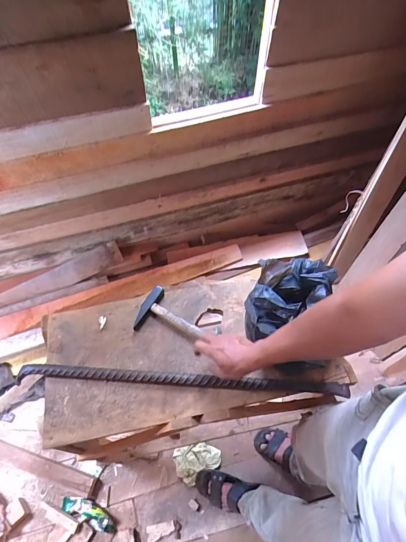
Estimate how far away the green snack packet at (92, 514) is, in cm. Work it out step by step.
Opposite edges: (63, 497), (115, 528)
Physical size ≈ 21.0 cm
Size in pixels = √((115 − 63)² + (528 − 497)²) = 61 px
Focal length ≈ 330 px
Distance from the camera = focal length × physical size / size in pixels = 330 × 21.0 / 61 = 113.6 cm
